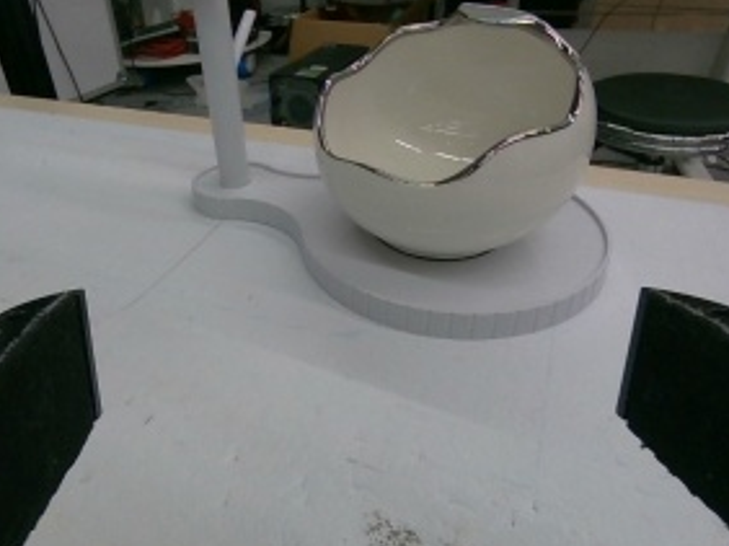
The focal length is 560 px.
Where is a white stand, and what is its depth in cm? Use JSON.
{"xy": [471, 283], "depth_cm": 27.3}
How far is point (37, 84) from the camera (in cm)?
129.3
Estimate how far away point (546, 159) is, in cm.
23.1
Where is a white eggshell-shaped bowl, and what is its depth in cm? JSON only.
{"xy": [453, 128], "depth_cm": 31.2}
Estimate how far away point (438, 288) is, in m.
0.27
